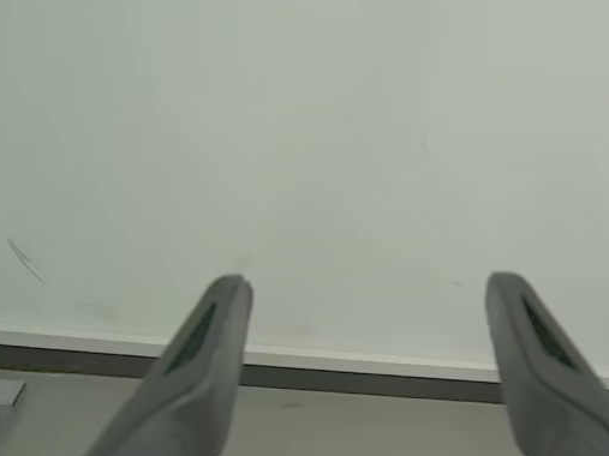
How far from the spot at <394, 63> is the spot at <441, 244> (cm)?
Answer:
About 23 centimeters, straight-line.
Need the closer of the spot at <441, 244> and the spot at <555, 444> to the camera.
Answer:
The spot at <555, 444> is the nearer one.
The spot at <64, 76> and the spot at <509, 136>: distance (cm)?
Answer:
The distance is about 49 centimeters.
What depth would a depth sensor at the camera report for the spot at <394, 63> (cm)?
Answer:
62 centimeters or so.
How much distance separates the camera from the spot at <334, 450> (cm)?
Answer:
Approximately 74 centimeters.
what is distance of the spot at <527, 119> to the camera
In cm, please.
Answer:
It's roughly 64 centimeters from the lens.
